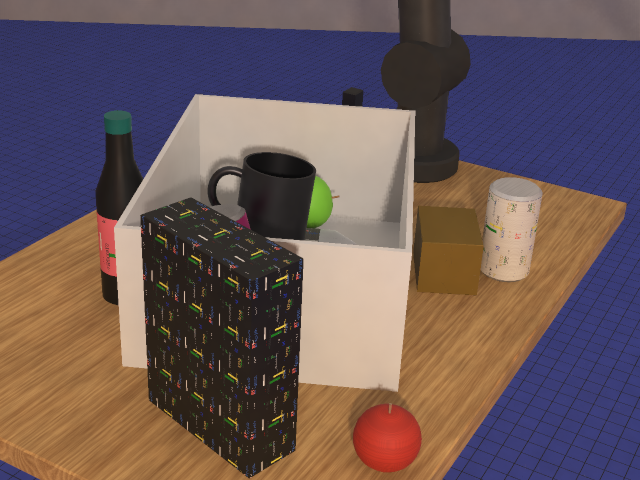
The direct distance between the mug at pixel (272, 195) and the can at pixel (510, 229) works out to 1.0 ft.
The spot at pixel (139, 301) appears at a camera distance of 3.4 ft.
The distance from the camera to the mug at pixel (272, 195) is 3.6 ft.
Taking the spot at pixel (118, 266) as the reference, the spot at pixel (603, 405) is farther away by 3.8 ft.
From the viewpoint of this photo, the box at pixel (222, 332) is 2.9 ft away.
